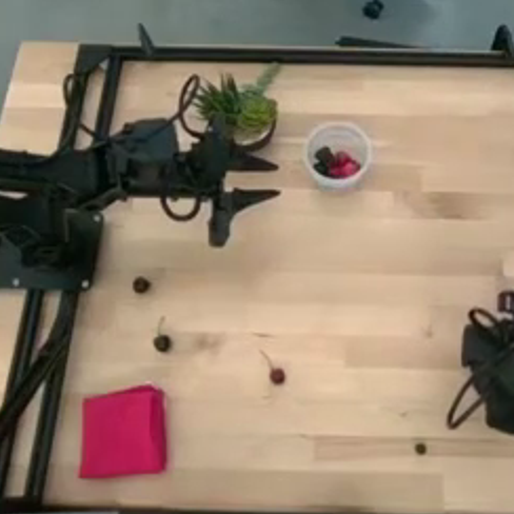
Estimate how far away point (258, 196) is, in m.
0.918
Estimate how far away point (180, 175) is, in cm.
87.7
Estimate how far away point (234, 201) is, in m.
0.895
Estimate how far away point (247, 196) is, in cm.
91.0
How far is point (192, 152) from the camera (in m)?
0.882
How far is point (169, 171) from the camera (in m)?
0.876
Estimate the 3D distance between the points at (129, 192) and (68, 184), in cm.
8.2
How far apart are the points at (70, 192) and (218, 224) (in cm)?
18.3
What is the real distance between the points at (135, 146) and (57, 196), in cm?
12.5
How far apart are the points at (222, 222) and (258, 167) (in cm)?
11.4
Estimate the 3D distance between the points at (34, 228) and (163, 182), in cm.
19.0
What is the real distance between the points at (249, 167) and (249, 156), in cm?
2.0
